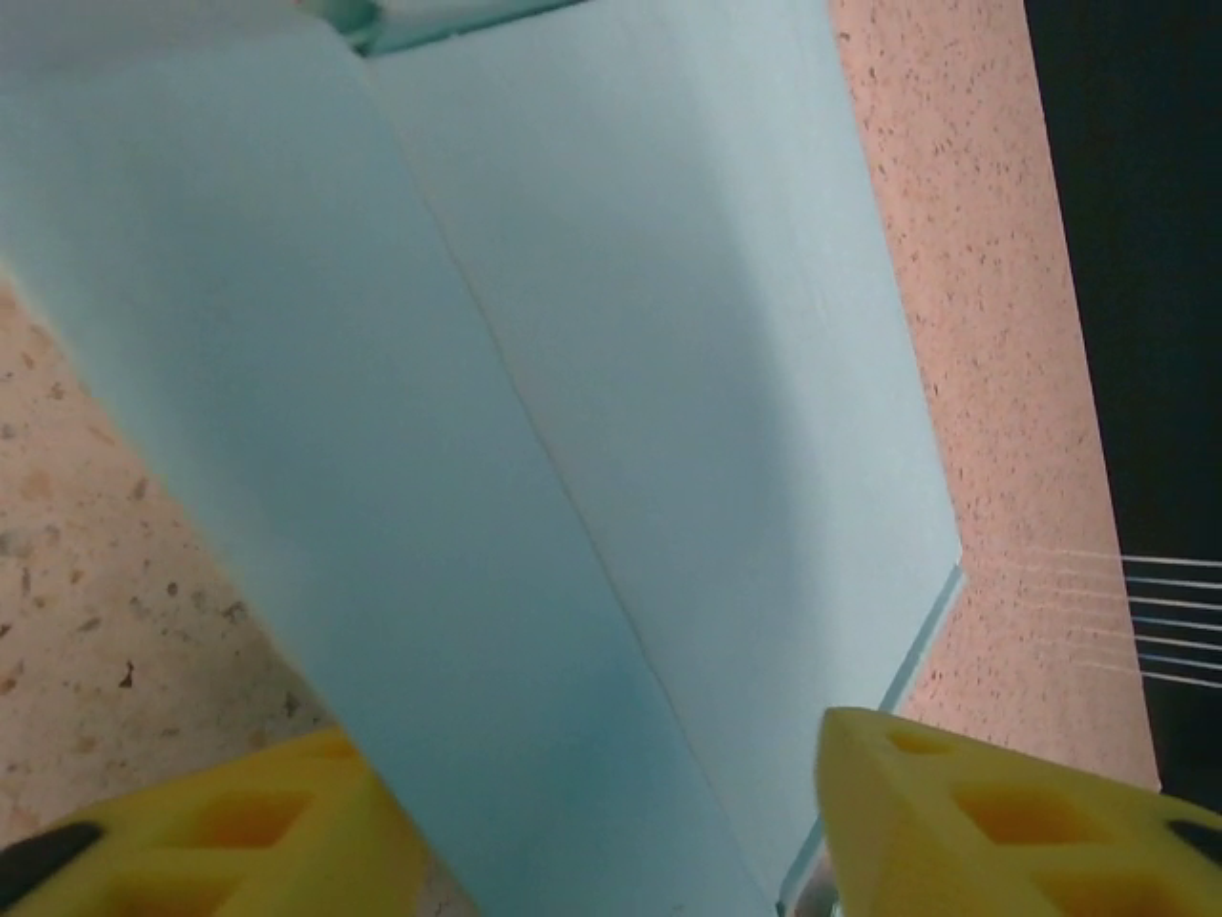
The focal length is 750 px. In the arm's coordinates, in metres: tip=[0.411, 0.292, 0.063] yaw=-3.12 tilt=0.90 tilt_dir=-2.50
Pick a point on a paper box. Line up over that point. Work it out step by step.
Paper box: pixel (631, 383)
Spot straight below the gripper: (620, 742)
Gap right in the image ≈ 0.005 m
Gap up in the image ≈ 0.046 m
Image right, in the arm's axes = (cos(yaw), sin(yaw)) = (cos(-3.12), sin(-3.12)) = (-1.000, -0.022)
Image up, in the arm's axes = (-sin(yaw), cos(yaw)) = (0.022, -1.000)
Move = gap right × image right + gap up × image up = 0.005 × (-1.000, -0.022) + 0.046 × (0.022, -1.000) = (-0.004, -0.046) m
New position = tip + move = (0.411, 0.292) + (-0.004, -0.046) = (0.407, 0.246) m
Length of the move = √((-0.004)² + (-0.046)²) = 0.046 m
Lined up already (within 0.02 m)? 0.046 ≥ 0.02, so no
